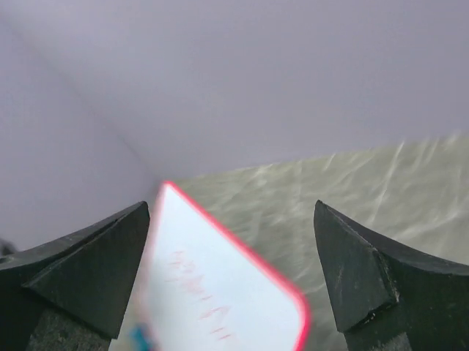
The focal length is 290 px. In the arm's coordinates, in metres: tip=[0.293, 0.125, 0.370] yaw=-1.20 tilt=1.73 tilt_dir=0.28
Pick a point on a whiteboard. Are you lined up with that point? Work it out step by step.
Whiteboard: pixel (212, 296)
Going straight down, the gripper lands: below the picture
Offset right in the picture ≈ -0.170 m
Offset up in the picture ≈ 0.100 m
Picture right, in the arm's axes = (cos(yaw), sin(yaw)) = (cos(-1.20), sin(-1.20)) = (0.362, -0.932)
Picture up, in the arm's axes = (-sin(yaw), cos(yaw)) = (0.932, 0.362)
Move = offset right × picture right + offset up × picture up = -0.170 × (0.362, -0.932) + 0.100 × (0.932, 0.362) = (0.032, 0.195) m
Target = tip + move = (0.293, 0.125) + (0.032, 0.195) = (0.325, 0.320) m
Length of the move = √(0.032² + 0.195²) = 0.198 m
Lined up (within 0.02 m)? 0.198 ≥ 0.02, so no
